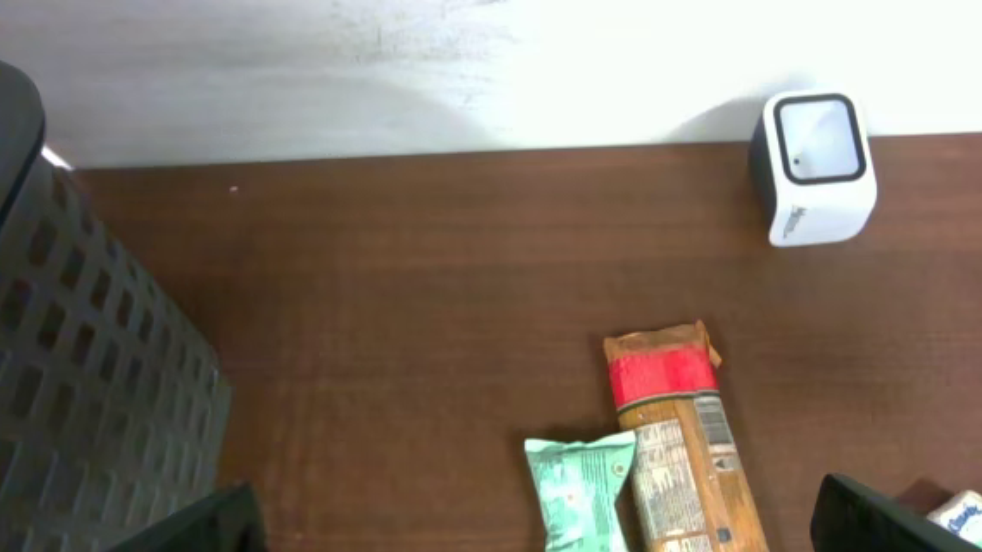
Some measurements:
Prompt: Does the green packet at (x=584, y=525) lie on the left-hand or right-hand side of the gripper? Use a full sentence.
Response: The green packet at (x=584, y=525) is positioned to the gripper's right.

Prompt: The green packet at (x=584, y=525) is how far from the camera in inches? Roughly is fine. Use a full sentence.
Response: The image puts the green packet at (x=584, y=525) at a depth of 16 inches.

